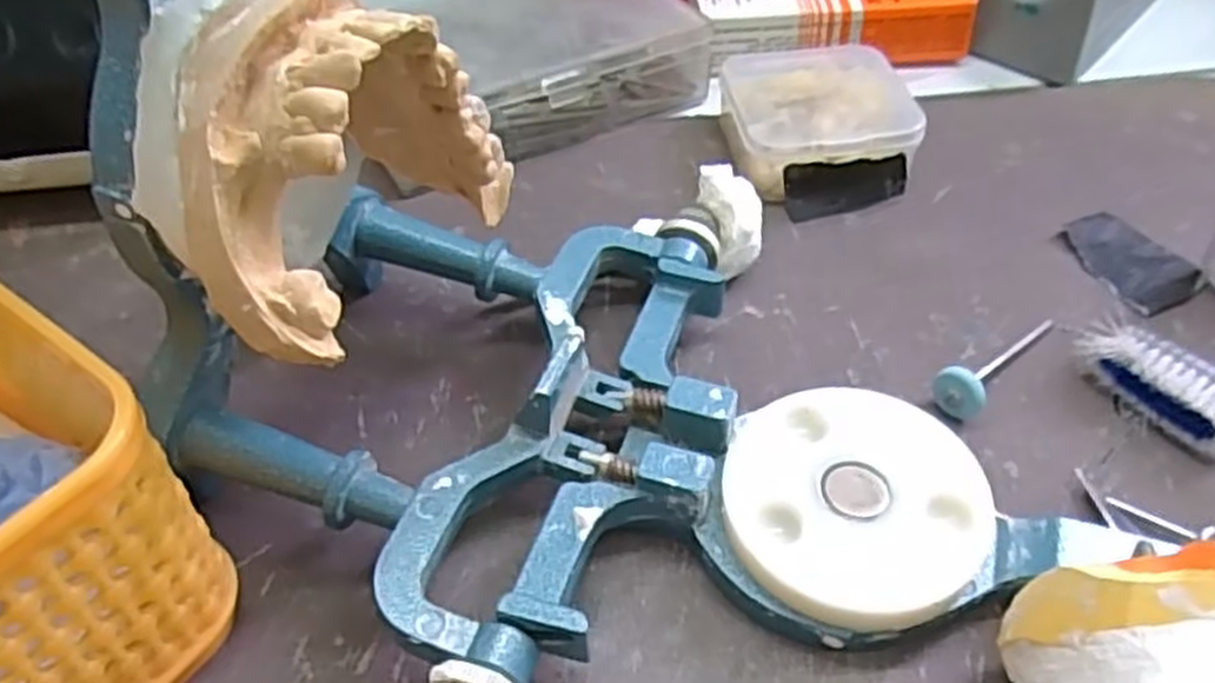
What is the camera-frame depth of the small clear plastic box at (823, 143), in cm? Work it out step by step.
Opposite edges: (720, 119), (927, 120)
Physical size across the line of sight ≈ 6.6 cm
Apparent size = sqrt((927 - 720)^2 + (120 - 119)^2) = 207 px
Focal length ≈ 920 px
Depth = focal length * physical size / apparent size = 920 * 6.6 / 207 = 29.3 cm
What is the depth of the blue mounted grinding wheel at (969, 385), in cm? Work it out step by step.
Opposite edges: (1050, 319), (959, 422)
Physical size across the line of sight ≈ 3.5 cm
Apparent size = sqrt((1050 - 959)^2 + (422 - 319)^2) = 137 px
Depth = focal length * physical size / apparent size = 920 * 3.5 / 137 = 23.5 cm
